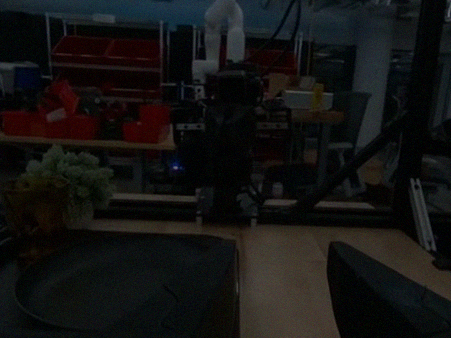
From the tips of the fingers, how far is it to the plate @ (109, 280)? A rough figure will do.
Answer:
449 mm
